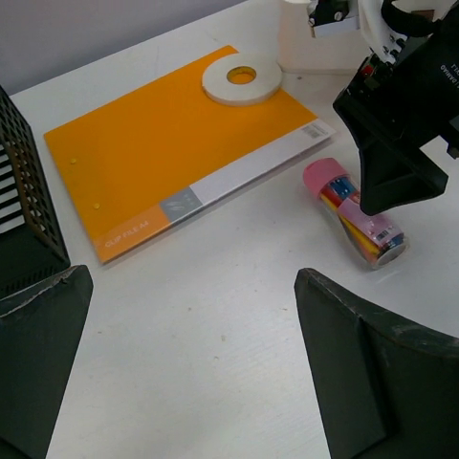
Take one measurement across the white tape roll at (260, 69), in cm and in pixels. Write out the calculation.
Actual span ≈ 10.9 cm
Edge pixels: (203, 79), (281, 79)
Span in the image = 281 - 203 = 78 px
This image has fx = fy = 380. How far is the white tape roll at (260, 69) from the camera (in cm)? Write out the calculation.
Distance = focal length · actual span / span in the image = 380 · 10.9 / 78 = 53.1 cm
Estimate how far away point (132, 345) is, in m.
0.370
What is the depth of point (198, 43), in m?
0.592
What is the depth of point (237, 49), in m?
0.572
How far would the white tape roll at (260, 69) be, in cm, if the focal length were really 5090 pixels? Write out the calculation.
Distance = focal length · actual span / span in the image = 5090 · 10.9 / 78 = 711.3 cm
